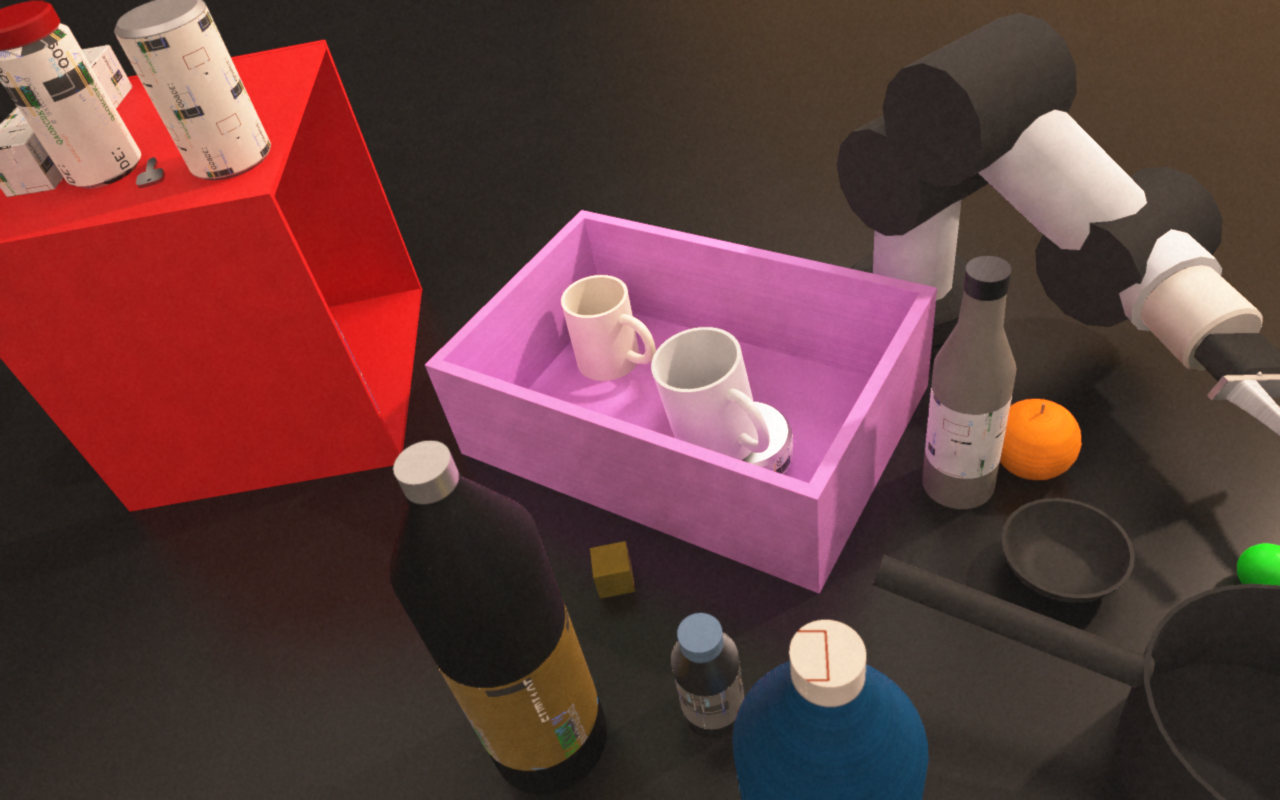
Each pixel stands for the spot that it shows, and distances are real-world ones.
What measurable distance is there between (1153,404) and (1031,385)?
103 mm

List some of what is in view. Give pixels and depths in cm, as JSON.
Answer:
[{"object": "cube", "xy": [612, 569], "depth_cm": 76.0}, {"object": "mug", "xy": [607, 332], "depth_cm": 92.0}]

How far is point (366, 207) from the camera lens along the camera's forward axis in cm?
104.2

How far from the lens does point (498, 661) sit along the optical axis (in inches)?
21.27

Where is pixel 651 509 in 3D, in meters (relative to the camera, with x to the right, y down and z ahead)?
(0.010, 0.094, 0.801)

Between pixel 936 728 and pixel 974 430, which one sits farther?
pixel 974 430

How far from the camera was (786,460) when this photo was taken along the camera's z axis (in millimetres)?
827

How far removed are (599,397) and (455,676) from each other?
0.430 metres

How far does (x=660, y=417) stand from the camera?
2.999 feet

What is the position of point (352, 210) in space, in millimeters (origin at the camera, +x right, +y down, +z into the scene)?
(-323, -213, 1043)

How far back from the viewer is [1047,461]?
75.9 cm

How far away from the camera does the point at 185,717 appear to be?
2.475 feet

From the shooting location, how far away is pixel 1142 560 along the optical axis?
729mm

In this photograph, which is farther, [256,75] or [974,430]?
[256,75]

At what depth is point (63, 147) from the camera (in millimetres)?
728

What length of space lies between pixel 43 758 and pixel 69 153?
0.484 meters

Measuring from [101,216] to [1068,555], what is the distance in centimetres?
80.5

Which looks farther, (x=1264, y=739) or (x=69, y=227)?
(x=69, y=227)
